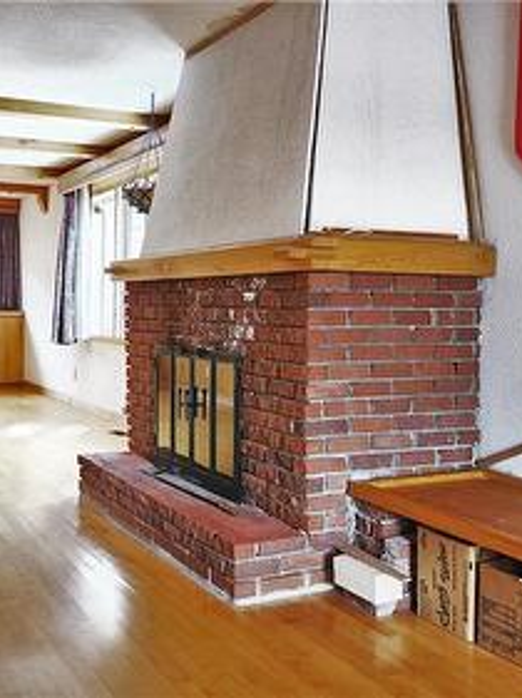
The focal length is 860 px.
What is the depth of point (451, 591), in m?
2.812
